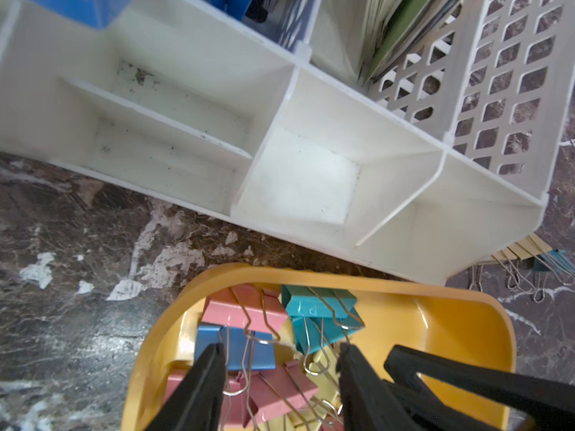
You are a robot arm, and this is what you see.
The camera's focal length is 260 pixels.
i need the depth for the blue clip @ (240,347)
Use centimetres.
16.5 cm
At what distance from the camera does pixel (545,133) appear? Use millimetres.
159 mm
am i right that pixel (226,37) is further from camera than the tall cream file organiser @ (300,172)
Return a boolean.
false
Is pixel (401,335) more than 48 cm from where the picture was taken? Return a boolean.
false
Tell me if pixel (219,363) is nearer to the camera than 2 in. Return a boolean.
false
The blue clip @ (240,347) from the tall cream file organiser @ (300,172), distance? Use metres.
0.110 m
